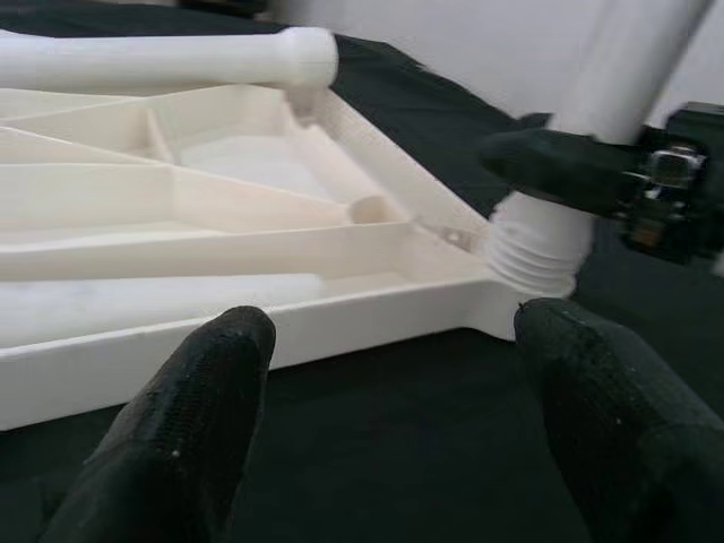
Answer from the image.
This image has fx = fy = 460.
[request] please estimate depth for the point at <196, 438>
(Unit: cm)
[reply] 6.2 cm.
[request] Find the depth of the point at <293, 66>. (Unit: cm)
[reply] 32.3 cm.
[request] Estimate how far from the lens the point at <207, 419> is. (Unit: cm)
[reply] 6.5 cm.
[request] Tell me by how much the point at <156, 122> is farther from the camera than the point at <525, 230>. (Unit: cm)
[reply] 7.3 cm.
[request] How far from the camera would you say the point at <610, 380> is? (Unit: cm)
[reply] 6.7 cm.
